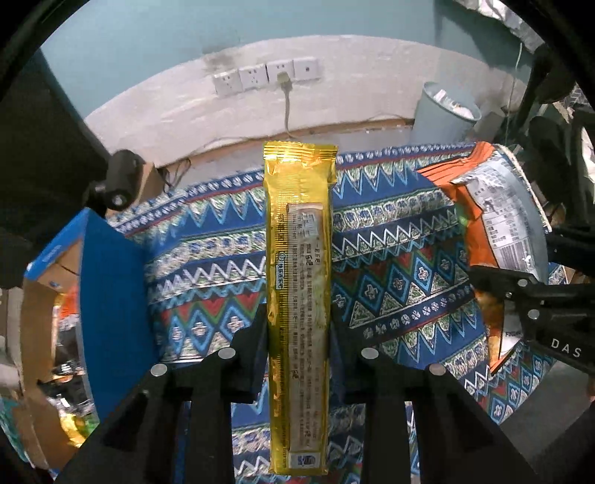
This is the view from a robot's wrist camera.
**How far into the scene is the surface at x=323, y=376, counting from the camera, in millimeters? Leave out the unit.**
98

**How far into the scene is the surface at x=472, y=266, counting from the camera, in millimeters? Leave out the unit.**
123

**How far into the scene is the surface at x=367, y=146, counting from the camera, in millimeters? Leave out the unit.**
791

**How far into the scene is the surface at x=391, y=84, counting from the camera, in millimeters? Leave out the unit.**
635

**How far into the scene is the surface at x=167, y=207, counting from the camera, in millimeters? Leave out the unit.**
270

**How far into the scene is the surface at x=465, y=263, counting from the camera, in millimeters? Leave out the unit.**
236

